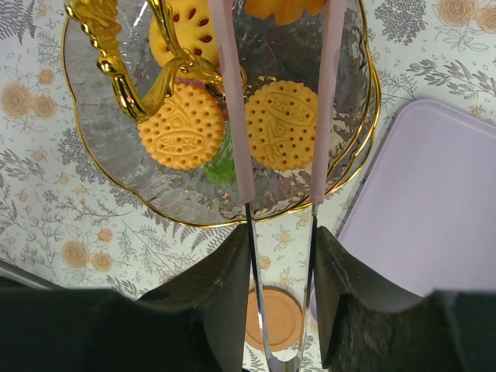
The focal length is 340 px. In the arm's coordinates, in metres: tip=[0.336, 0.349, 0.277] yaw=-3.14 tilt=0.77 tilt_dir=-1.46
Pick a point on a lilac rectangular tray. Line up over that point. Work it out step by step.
Lilac rectangular tray: at (469, 191)
Going straight down, the gripper lands at: (308, 179)
Offset right in the image ~ 0.191 m
Offset up in the image ~ -0.012 m
Image right, in the arm's axes = (cos(yaw), sin(yaw)) = (cos(-3.14), sin(-3.14)) = (-1.000, -0.002)
Image up, in the arm's axes = (-sin(yaw), cos(yaw)) = (0.002, -1.000)
Move = offset right * image right + offset up * image up = 0.191 * (-1.000, -0.002) + (-0.012) * (0.002, -1.000) = (-0.191, 0.012) m
Target = tip + move = (0.336, 0.349) + (-0.191, 0.012) = (0.145, 0.361) m
Distance to move = sqrt((-0.191)**2 + 0.012**2) = 0.191 m
Lined up already (within 0.02 m)? 0.191 >= 0.02, so no
